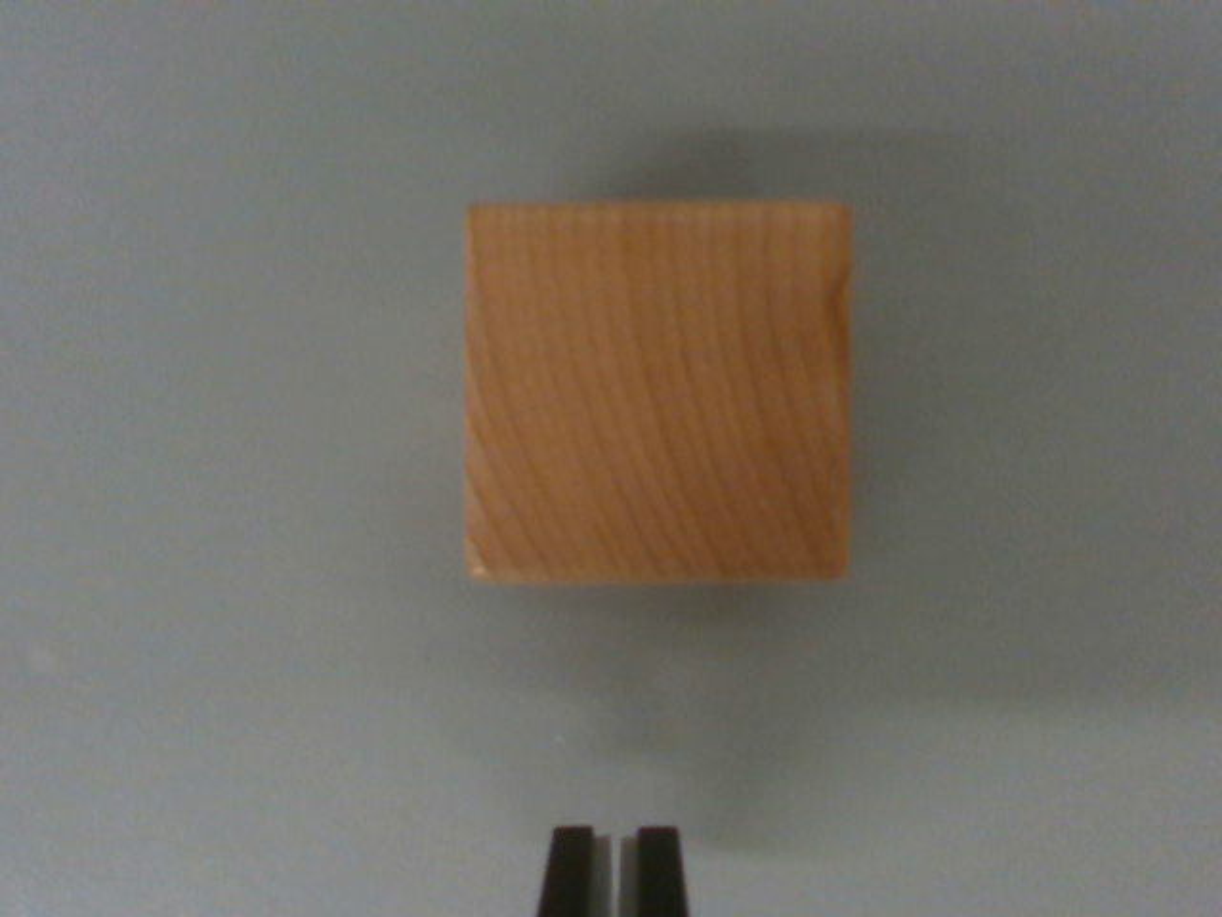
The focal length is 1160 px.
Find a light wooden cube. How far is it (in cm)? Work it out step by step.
Pixel: (659, 342)
Edges: (466, 392), (848, 392)
Size in pixels = 848 - 466 = 382 px
True size: about 4.4 cm
Distance from the camera = focal length * true size / size in pixels = 1160 * 4.4 / 382 = 13.4 cm
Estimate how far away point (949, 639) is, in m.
0.18
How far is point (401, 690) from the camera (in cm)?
17.5
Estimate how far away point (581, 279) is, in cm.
13.3
